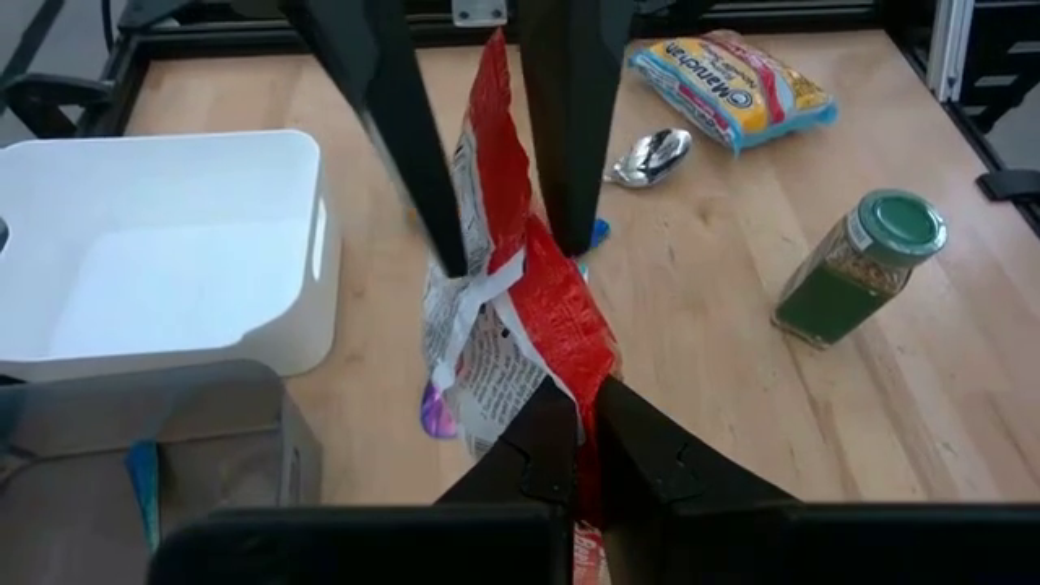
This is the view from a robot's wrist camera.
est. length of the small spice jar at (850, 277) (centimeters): 11
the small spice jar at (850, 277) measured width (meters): 0.05
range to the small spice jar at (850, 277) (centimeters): 29
